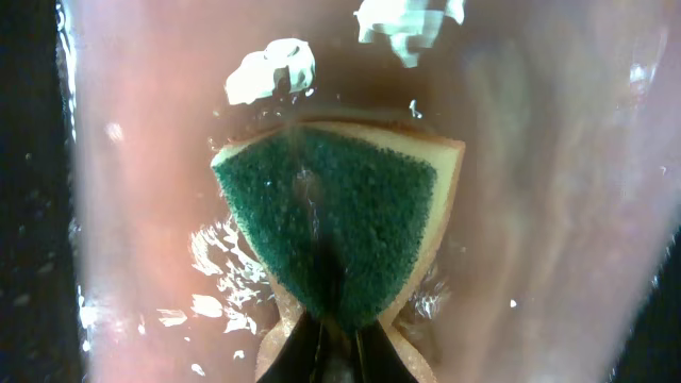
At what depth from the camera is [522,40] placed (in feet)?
0.274

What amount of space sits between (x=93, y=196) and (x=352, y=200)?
0.261 feet

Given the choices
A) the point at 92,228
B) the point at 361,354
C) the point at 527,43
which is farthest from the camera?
the point at 92,228

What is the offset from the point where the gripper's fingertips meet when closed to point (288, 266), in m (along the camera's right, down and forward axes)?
(-0.011, -0.016, -0.012)

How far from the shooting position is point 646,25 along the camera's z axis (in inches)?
3.17

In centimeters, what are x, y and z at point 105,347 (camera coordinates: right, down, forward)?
(-7.9, 5.4, 11.7)

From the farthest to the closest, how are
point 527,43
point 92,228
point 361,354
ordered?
point 92,228 > point 527,43 > point 361,354

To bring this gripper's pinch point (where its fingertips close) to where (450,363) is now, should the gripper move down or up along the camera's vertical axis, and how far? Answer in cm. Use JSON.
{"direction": "down", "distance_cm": 2.1}

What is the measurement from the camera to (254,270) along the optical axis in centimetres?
10.5

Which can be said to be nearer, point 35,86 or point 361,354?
point 361,354

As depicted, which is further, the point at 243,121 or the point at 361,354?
the point at 243,121

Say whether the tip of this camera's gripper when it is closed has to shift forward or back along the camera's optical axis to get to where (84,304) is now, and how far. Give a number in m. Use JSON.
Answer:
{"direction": "forward", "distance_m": 0.017}

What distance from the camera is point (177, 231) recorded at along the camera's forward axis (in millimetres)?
104

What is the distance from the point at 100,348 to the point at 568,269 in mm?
152

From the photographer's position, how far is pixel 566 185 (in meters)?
0.092

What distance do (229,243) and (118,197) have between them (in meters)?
0.035

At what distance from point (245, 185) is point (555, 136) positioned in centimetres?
8.0

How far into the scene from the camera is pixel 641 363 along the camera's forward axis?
9.9cm

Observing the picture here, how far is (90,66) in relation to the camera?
0.302ft

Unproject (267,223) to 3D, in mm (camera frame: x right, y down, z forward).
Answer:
(-17, 8, 84)

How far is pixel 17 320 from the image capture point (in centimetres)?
9.5

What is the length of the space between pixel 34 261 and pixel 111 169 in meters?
0.032

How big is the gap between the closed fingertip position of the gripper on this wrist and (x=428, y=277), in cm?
2.9

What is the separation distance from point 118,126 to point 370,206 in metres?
0.074

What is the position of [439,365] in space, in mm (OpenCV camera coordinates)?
(33, 56, 110)

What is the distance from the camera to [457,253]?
9.9 cm
